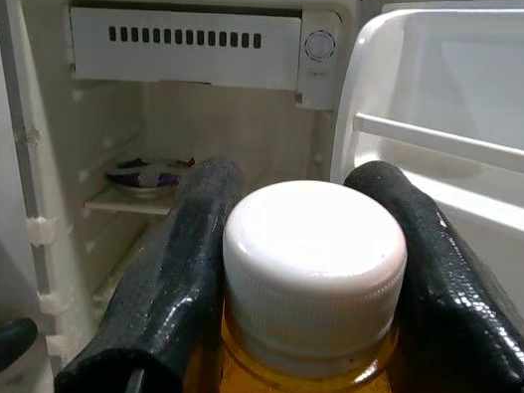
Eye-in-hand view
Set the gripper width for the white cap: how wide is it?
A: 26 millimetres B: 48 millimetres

A

